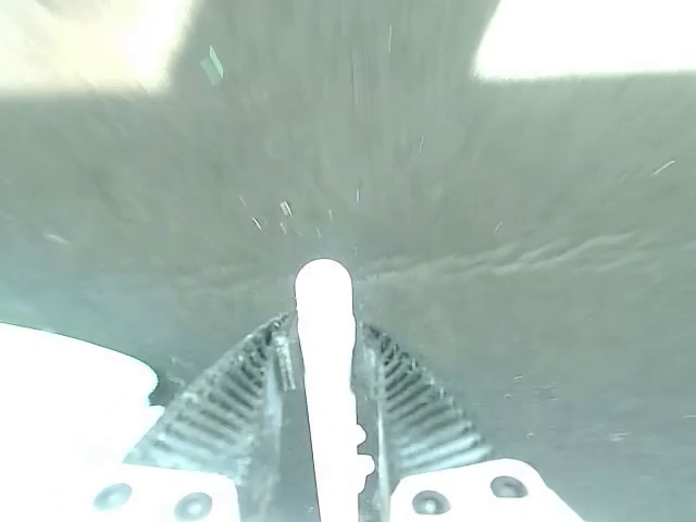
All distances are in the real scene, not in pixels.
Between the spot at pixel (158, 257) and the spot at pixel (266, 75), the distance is 109 mm.
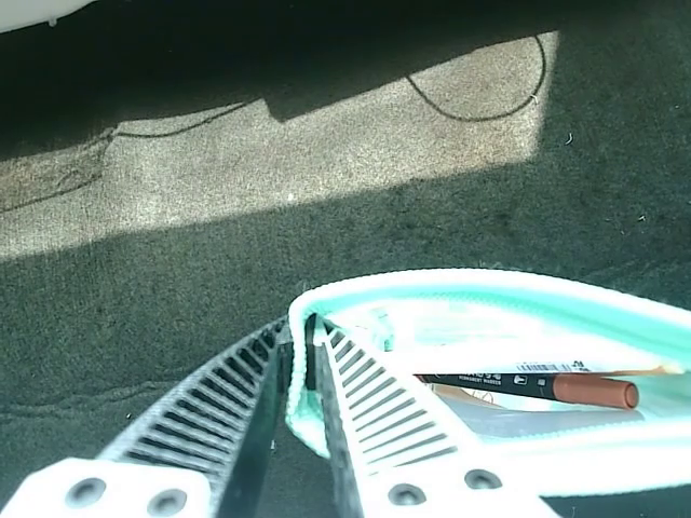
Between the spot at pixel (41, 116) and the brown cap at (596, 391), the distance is 286 mm.
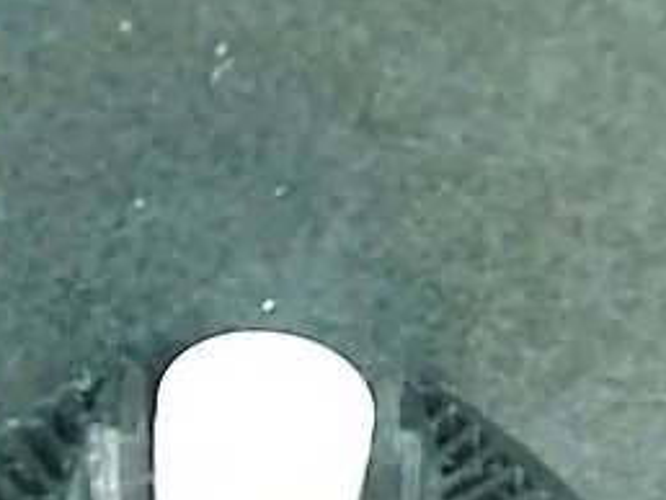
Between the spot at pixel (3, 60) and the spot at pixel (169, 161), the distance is 20 mm.
